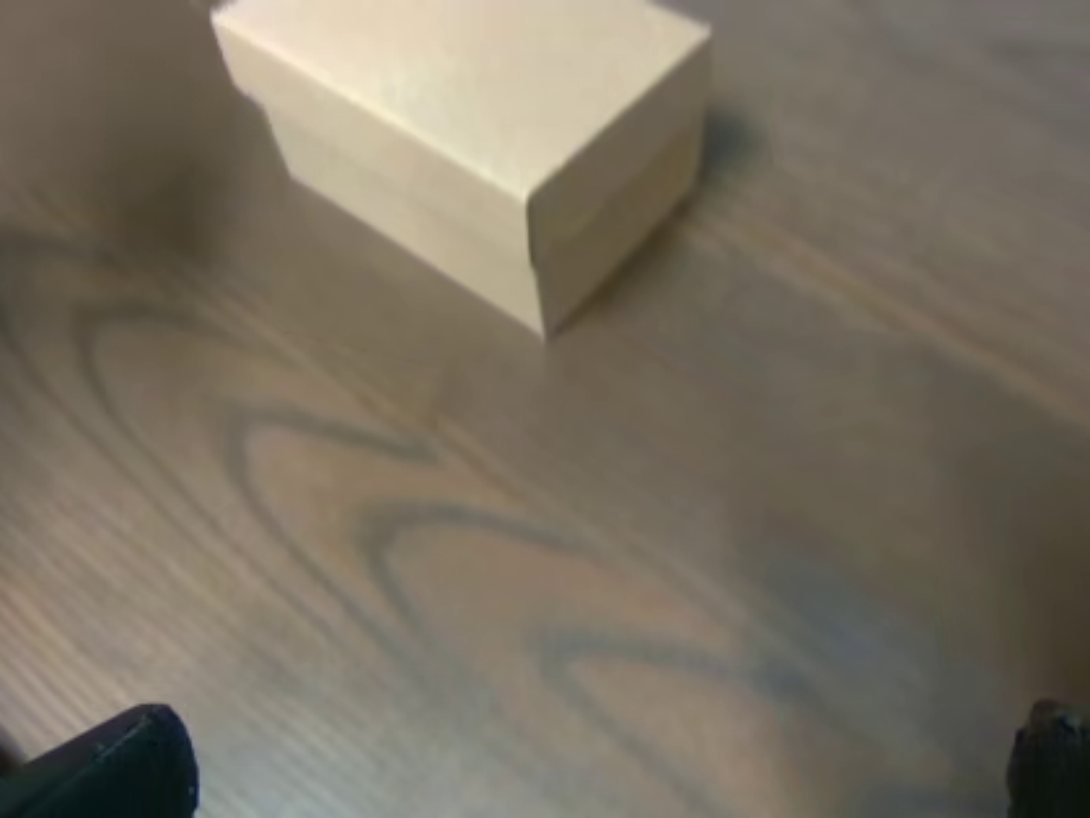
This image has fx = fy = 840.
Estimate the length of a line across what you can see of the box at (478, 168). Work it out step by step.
Actual size: about 22.5 cm
Edge pixels: (288, 168), (695, 168)
Size in pixels = 695 - 288 = 407 px
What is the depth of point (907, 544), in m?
0.371
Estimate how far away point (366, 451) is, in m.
0.398
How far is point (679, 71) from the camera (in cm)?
37.5
